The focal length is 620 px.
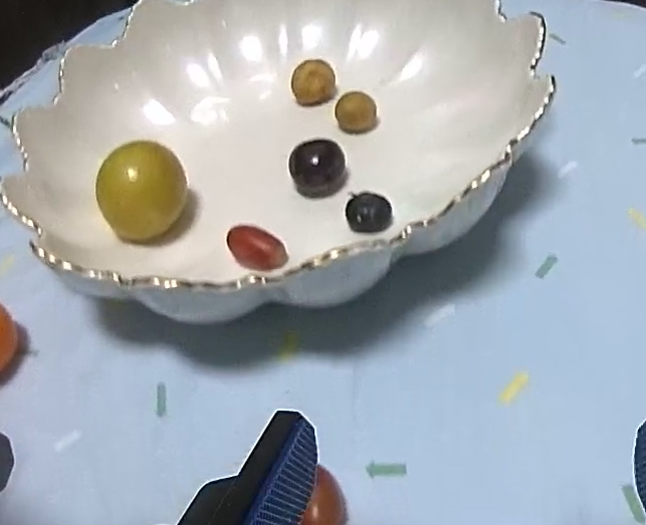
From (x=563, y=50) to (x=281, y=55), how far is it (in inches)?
7.26

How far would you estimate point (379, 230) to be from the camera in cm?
28.3

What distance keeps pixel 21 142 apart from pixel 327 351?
0.648ft

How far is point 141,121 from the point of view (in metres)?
0.370

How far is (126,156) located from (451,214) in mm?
163

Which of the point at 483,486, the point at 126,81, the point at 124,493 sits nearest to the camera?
the point at 483,486

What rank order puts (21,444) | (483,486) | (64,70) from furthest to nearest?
(64,70), (21,444), (483,486)

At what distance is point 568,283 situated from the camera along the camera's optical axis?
0.826ft

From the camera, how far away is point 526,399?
22.1 cm

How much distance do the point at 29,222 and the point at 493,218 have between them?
216 millimetres

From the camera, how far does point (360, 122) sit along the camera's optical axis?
330mm

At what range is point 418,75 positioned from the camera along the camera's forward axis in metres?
0.353

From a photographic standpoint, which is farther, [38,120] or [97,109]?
[97,109]

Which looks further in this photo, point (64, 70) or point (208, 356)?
point (64, 70)

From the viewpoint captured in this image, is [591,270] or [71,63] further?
[71,63]

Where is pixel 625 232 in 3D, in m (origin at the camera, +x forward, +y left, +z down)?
(0.263, -0.139, -0.014)

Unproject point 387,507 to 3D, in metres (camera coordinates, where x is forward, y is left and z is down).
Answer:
(0.206, -0.020, 0.086)

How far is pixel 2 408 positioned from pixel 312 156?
7.73 inches

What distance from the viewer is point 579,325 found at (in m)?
0.236

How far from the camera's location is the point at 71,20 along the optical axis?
2.329 ft

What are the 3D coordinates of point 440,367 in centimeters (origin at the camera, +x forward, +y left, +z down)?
(23.9, -4.5, 4.2)

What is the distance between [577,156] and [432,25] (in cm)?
11.9

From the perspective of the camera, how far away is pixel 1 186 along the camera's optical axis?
0.265m
